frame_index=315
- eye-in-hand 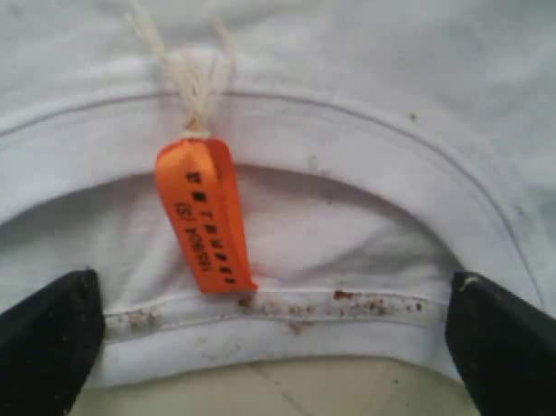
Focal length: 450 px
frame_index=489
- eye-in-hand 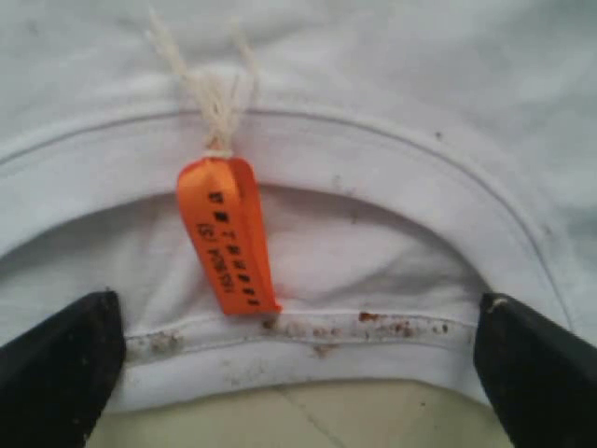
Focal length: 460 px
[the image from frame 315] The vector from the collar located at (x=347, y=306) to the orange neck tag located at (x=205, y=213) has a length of 0.061 m.
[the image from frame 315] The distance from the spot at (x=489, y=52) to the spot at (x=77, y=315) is 0.117 m.
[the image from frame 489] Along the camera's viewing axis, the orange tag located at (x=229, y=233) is 0.101 m out.
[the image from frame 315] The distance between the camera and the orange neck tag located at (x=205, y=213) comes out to 0.101 m.
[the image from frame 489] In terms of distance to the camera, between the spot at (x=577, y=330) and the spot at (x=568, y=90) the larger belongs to the spot at (x=577, y=330).
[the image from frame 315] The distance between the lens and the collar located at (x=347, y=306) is 0.140 m.
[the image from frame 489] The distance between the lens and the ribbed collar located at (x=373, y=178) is 0.119 m.
